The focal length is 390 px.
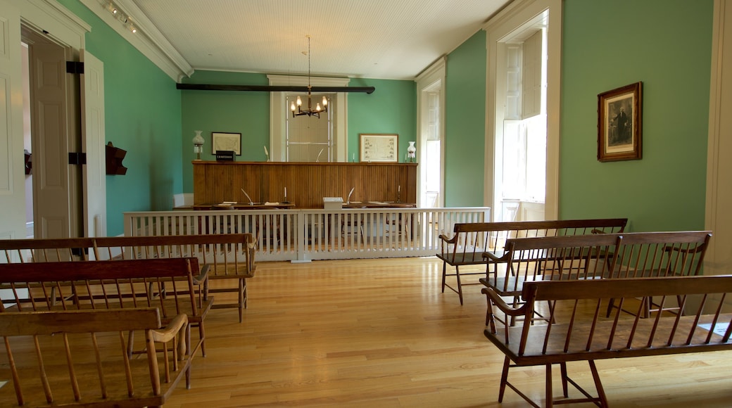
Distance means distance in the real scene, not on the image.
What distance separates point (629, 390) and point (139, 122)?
8.04 m

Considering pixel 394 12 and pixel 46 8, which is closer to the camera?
pixel 46 8

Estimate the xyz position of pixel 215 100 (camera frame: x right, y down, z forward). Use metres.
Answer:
(-3.91, -2.68, 10.12)

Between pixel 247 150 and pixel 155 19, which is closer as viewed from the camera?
pixel 155 19

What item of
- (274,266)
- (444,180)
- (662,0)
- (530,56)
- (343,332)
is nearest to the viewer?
(343,332)

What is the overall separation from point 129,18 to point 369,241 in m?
5.31

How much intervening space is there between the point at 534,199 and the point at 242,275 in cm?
520

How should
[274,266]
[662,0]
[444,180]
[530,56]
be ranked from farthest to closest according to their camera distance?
[444,180] → [530,56] → [274,266] → [662,0]

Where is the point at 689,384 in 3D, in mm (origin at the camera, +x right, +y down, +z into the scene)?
(1940, 1083, 2332)

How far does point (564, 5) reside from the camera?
5.22 meters

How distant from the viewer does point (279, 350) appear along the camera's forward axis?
2797 mm

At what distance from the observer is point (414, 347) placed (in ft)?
9.34

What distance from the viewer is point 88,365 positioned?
175 cm

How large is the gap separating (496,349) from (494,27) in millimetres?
5858

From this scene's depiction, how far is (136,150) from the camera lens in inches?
280

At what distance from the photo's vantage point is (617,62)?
14.4 feet

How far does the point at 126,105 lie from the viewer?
6617mm

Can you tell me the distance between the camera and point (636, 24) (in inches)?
162

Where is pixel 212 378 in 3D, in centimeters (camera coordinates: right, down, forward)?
(-94, 107, 239)

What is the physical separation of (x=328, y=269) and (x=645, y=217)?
3.73 meters

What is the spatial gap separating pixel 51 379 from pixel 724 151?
4.72m

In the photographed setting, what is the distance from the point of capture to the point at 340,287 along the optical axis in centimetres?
442
